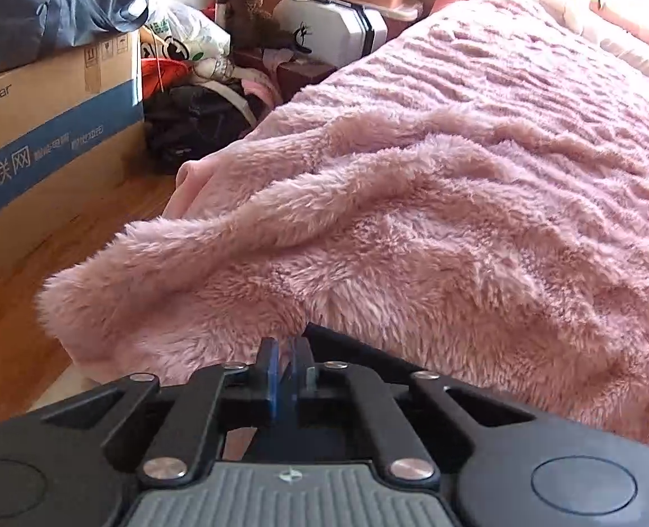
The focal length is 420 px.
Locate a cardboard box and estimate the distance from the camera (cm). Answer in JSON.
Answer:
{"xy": [7, 169], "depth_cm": 64.0}

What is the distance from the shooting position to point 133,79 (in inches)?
34.25

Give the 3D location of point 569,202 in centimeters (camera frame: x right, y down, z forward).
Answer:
(20.7, -4.8, 30.3)

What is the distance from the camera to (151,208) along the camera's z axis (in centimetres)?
99.0

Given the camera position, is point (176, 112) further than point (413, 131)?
Yes

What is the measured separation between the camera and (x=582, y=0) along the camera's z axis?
1495 mm

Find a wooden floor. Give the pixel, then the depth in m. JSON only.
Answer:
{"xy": [7, 321], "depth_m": 0.678}

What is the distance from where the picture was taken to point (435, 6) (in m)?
1.41

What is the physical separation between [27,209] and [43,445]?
0.92 m

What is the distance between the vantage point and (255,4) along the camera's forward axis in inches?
42.81

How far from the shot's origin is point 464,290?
230mm

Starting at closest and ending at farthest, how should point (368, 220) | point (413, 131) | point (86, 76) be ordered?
point (368, 220) → point (413, 131) → point (86, 76)

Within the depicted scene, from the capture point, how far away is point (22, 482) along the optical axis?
46 mm

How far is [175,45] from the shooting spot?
0.95 meters

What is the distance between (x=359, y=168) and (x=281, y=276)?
0.09m

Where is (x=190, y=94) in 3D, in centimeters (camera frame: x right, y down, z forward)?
(-35.8, -45.9, 101.9)

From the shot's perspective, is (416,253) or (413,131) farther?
(413,131)

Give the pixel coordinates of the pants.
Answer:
(366, 360)

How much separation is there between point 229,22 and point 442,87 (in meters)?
0.91

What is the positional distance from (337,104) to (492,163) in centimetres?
15.6
